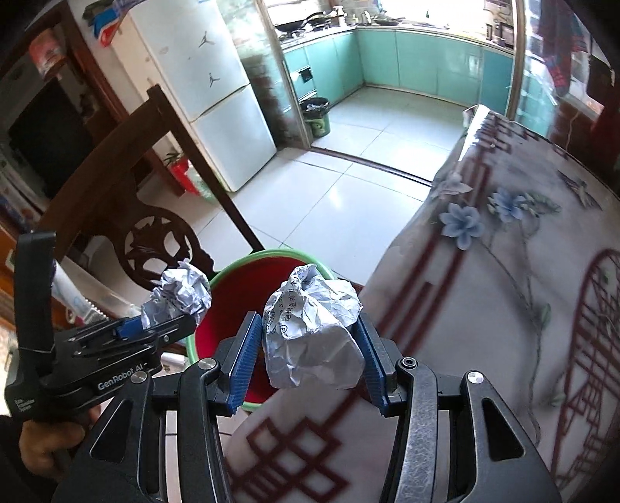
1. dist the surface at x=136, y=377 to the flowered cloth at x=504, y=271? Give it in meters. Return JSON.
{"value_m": 0.302}
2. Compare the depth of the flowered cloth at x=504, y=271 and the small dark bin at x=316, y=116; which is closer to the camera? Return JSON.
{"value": "flowered cloth"}
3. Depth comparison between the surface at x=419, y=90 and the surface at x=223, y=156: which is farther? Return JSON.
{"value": "surface at x=419, y=90"}
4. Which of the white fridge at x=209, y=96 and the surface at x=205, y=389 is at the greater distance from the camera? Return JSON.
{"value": "white fridge at x=209, y=96"}
